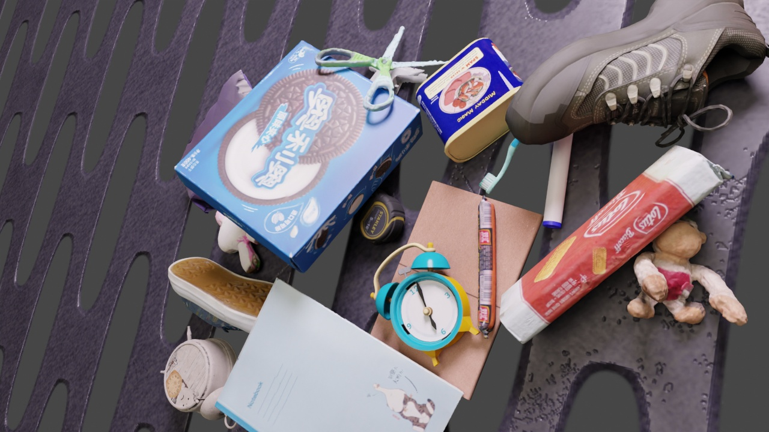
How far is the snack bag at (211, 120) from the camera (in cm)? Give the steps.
Edges: (240, 70), (195, 205)
Physical size parallel to the image plane ≈ 21.2 cm
Apparent size = √((240 - 195)² + (205 - 70)²) = 142 px
Focal length ≈ 550 px
Distance = focal length · physical size / apparent size = 550 · 21.2 / 142 = 82.1 cm
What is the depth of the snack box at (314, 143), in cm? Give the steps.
Edges: (369, 78), (239, 227)
Physical size parallel to the image plane ≈ 24.1 cm
Apparent size = √((369 - 239)² + (227 - 78)²) = 198 px
Distance = focal length · physical size / apparent size = 550 · 24.1 / 198 = 66.9 cm
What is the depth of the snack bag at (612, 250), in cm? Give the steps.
Edges: (502, 324), (707, 159)
Physical size parallel to the image plane ≈ 24.2 cm
Apparent size = √((707 - 502)² + (324 - 159)²) = 263 px
Distance = focal length · physical size / apparent size = 550 · 24.2 / 263 = 50.6 cm
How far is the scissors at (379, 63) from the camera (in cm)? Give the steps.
Edges: (315, 57), (445, 62)
Physical size parallel to the image plane ≈ 16.0 cm
Apparent size = √((445 - 315)² + (62 - 57)²) = 130 px
Distance = focal length · physical size / apparent size = 550 · 16.0 / 130 = 67.7 cm
